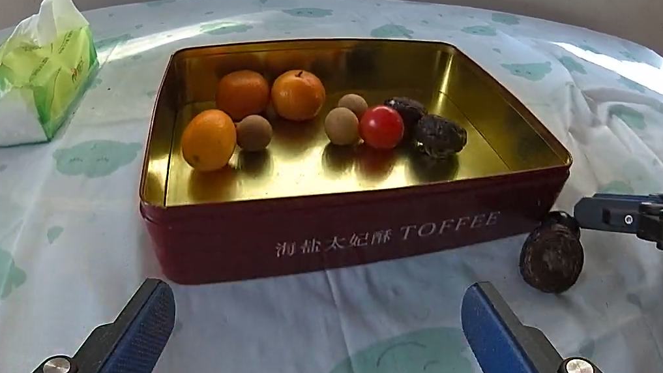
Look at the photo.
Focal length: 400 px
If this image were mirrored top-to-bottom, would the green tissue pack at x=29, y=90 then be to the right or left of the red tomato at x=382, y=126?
Left.
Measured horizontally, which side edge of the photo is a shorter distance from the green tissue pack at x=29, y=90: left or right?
Left.
